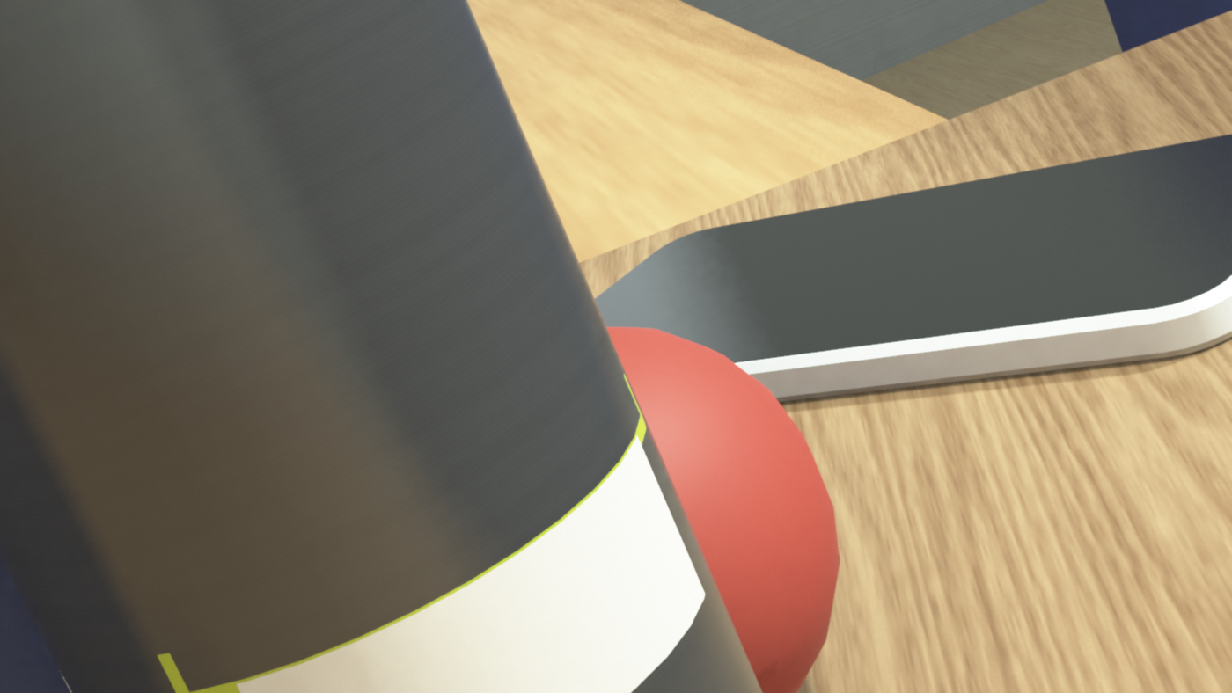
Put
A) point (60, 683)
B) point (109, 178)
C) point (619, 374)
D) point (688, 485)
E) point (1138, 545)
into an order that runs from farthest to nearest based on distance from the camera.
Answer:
point (1138, 545), point (688, 485), point (60, 683), point (619, 374), point (109, 178)

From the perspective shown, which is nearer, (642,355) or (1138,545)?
(642,355)

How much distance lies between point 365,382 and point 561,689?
2.9cm

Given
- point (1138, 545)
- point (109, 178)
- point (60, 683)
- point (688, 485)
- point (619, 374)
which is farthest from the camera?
point (1138, 545)

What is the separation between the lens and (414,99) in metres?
0.177

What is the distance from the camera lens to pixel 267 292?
17.1cm

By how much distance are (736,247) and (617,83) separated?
276 mm

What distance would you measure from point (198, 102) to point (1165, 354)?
22.6 cm

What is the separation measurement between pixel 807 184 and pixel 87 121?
1.259ft

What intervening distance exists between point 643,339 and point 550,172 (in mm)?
381

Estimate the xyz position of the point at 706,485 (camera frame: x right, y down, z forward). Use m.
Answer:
(0.010, 0.016, 0.274)

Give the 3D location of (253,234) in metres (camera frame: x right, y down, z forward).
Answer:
(-0.026, -0.008, 0.170)

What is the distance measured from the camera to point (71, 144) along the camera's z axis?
166mm

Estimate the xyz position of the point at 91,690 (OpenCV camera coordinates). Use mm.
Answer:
(-41, 27, 189)

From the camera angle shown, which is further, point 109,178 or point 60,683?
point 60,683

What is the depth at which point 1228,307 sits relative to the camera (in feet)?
1.177

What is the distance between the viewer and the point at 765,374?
41.1 centimetres

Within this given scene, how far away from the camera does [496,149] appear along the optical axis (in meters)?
0.185

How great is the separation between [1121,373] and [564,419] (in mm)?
197

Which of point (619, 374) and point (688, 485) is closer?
point (619, 374)

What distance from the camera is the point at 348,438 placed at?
0.572 ft

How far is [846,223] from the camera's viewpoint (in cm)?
46.8

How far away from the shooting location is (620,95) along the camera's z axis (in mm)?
732
